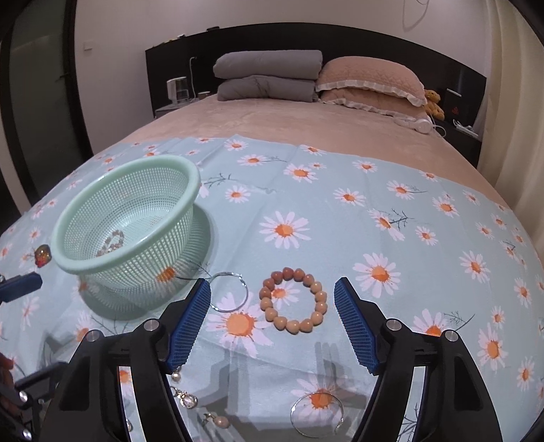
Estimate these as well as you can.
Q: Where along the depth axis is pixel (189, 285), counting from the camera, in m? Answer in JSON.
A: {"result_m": 0.214}
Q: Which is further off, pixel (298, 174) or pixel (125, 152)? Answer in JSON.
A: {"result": "pixel (125, 152)"}
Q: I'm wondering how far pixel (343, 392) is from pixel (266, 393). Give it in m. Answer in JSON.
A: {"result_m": 0.065}
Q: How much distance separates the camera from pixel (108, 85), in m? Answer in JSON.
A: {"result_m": 1.195}
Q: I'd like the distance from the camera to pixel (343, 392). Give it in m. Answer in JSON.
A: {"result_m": 0.134}
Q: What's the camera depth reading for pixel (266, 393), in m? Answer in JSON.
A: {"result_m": 0.137}
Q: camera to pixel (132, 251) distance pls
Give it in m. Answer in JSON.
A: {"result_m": 0.148}
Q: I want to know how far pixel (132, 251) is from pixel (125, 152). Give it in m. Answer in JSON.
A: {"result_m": 0.595}
